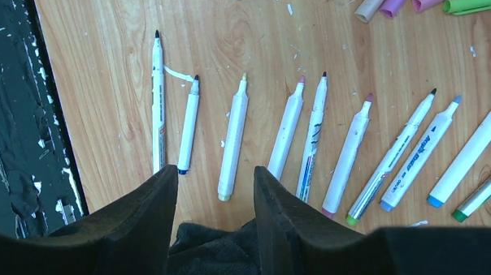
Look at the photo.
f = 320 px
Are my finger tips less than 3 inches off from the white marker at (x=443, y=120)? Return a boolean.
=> false
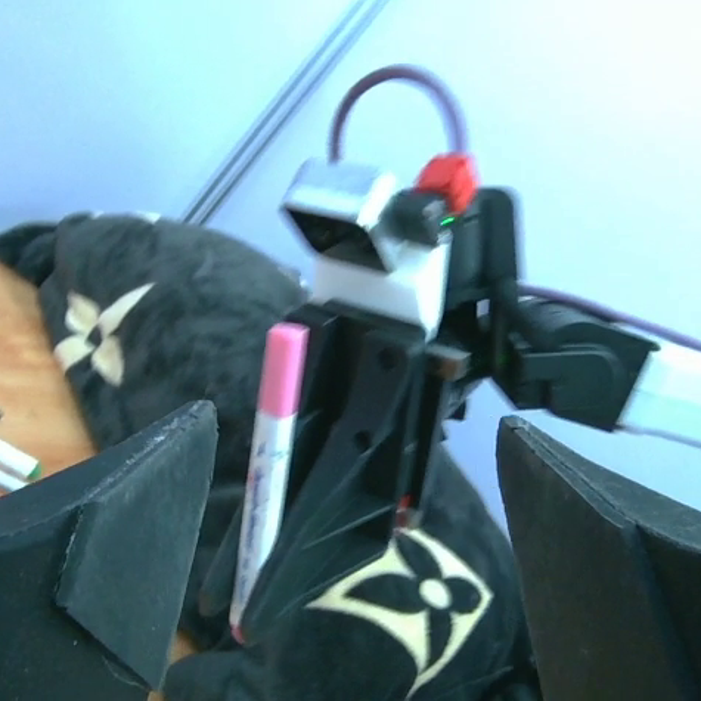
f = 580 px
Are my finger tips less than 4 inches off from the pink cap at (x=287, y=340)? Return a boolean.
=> true
